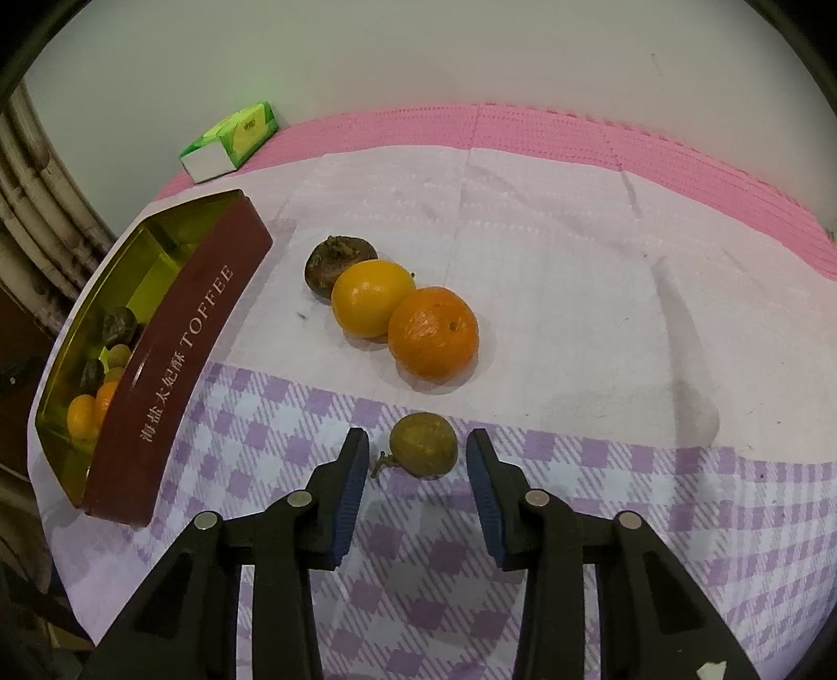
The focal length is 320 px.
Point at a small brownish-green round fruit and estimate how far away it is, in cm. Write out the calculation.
Pixel: (422, 440)
Edges: (389, 444), (457, 445)
Size in the image = sqrt((457 - 389)**2 + (445 - 444)**2) = 68 px
Physical size ~ 2.5 cm
Distance = focal length * physical size / size in the image = 320 * 2.5 / 68 = 11.8 cm
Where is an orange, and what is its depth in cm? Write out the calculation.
Pixel: (434, 331)
Edges: (405, 298), (460, 371)
Size in the image = sqrt((460 - 405)**2 + (371 - 298)**2) = 91 px
Physical size ~ 3.6 cm
Distance = focal length * physical size / size in the image = 320 * 3.6 / 91 = 12.7 cm
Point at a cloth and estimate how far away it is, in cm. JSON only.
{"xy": [649, 293], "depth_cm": 14.6}
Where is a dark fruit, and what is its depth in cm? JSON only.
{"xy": [335, 253], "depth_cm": 16.2}
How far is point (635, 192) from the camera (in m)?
0.193
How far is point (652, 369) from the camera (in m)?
0.126
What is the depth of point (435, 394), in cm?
13.9
